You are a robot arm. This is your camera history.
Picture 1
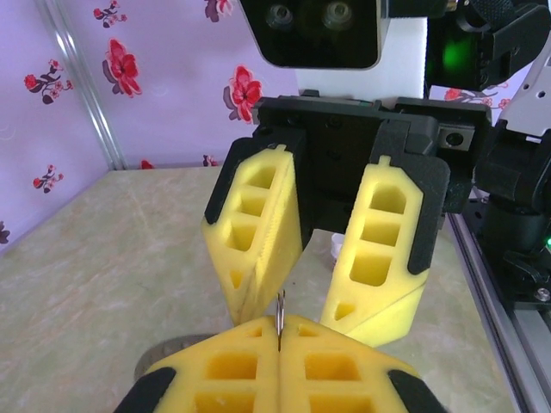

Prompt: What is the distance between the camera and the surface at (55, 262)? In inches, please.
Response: 20.6 in

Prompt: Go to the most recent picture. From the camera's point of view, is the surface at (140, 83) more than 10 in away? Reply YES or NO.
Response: YES

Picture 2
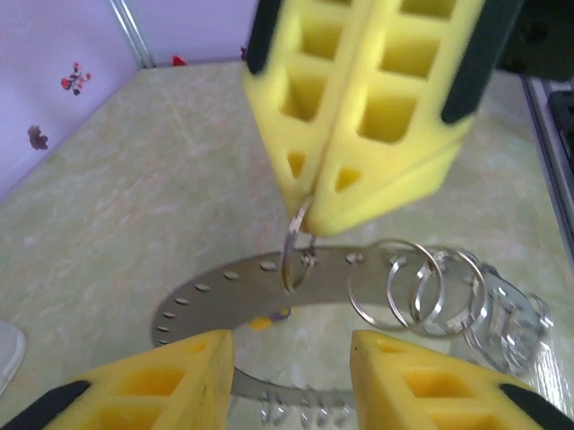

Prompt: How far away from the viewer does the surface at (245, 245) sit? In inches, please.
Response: 14.6 in

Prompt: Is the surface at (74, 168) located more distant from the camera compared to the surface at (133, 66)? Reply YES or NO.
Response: NO

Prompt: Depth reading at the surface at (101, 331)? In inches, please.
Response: 13.2 in

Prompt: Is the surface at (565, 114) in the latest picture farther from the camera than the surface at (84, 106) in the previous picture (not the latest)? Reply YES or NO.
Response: NO

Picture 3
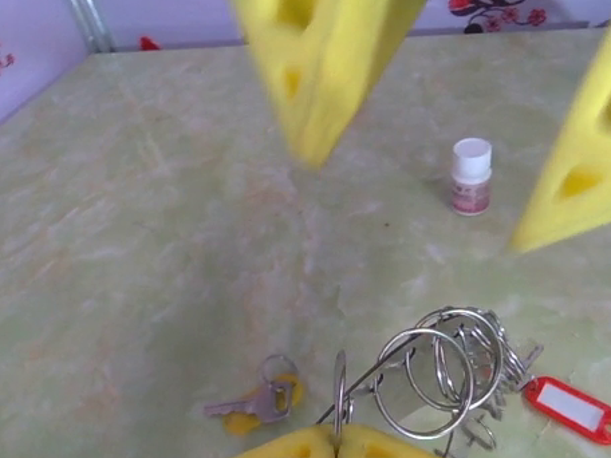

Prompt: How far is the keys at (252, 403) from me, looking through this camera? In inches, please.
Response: 11.6 in

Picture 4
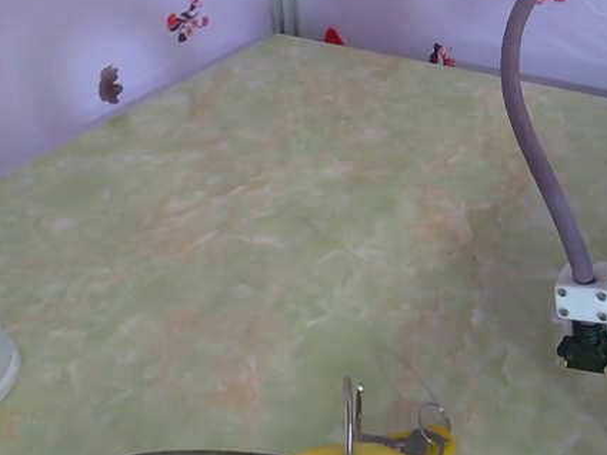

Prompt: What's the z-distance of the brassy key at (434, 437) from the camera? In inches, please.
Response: 11.5 in

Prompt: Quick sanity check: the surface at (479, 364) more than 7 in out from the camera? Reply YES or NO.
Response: YES

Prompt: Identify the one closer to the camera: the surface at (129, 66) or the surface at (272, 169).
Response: the surface at (272, 169)

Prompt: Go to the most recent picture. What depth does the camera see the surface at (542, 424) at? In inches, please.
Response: 11.7 in

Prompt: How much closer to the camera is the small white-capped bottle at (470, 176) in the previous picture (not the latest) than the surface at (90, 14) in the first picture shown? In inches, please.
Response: 12.6 in

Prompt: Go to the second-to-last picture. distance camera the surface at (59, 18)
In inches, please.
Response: 30.3 in

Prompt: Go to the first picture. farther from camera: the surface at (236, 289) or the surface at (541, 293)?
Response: the surface at (541, 293)

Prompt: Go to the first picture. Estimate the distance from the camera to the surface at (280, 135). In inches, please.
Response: 5.3 in

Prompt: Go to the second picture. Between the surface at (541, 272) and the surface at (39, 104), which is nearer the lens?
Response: the surface at (541, 272)

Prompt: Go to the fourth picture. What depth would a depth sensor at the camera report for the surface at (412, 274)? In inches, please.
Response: 15.9 in

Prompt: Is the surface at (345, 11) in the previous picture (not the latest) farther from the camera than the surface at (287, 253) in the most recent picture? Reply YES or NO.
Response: NO

